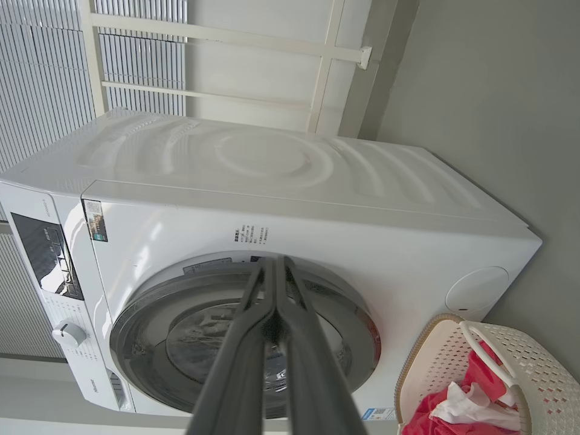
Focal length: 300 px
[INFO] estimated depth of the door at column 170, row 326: 44 centimeters
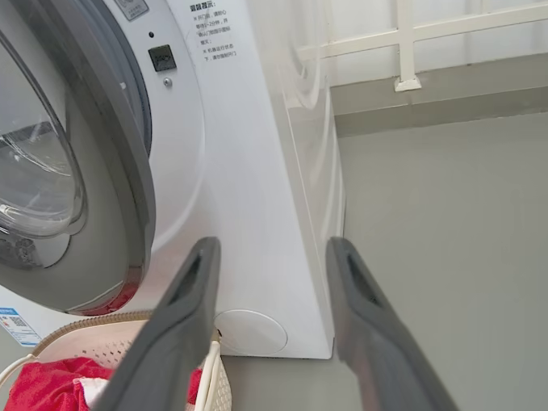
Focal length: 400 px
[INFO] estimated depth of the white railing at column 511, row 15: 107 centimeters
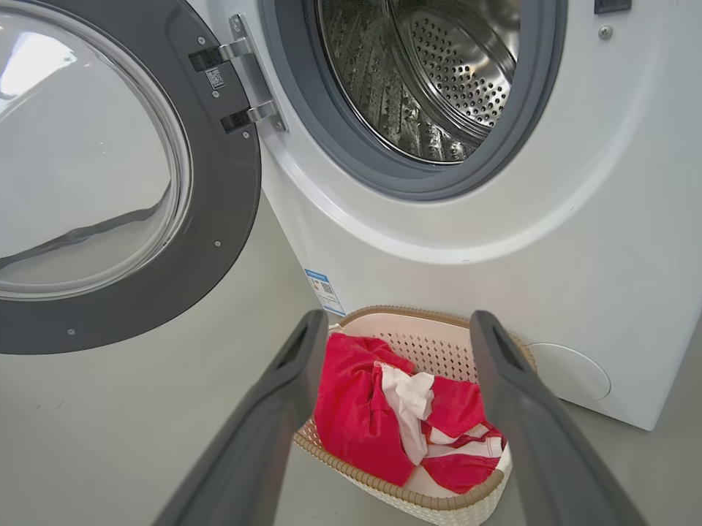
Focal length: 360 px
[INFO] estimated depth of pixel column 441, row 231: 43 centimeters
